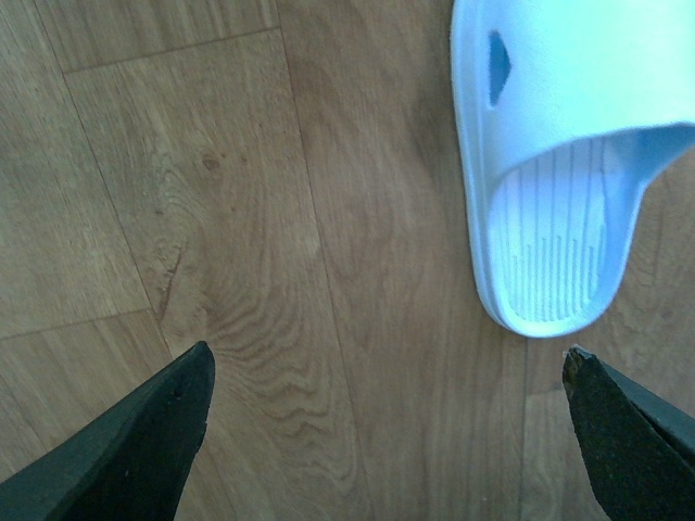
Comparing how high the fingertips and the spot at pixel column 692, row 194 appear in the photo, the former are lower.
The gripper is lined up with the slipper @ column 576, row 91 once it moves 82 mm to the right and 44 mm up.
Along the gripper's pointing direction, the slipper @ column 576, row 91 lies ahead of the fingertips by 105 mm.
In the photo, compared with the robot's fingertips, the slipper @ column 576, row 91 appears higher.
